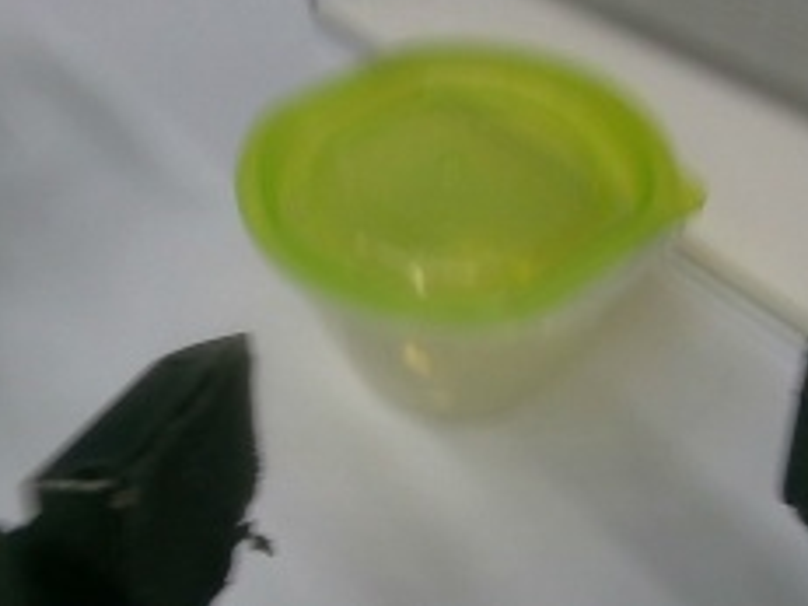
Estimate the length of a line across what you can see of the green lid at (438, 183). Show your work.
Physical size ≈ 10.7 cm
Edges: (239, 183), (687, 183)
Size in the image = 687 − 239 = 448 px
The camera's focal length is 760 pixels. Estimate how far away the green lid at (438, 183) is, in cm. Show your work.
Depth = focal length × physical size ÷ size in the image = 760 × 10.7 ÷ 448 = 18.2 cm
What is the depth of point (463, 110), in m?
0.211
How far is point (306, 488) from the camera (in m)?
0.200
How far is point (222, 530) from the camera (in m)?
0.081
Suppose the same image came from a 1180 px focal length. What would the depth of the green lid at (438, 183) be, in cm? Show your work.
Depth = focal length × physical size ÷ size in the image = 1180 × 10.7 ÷ 448 = 28.2 cm
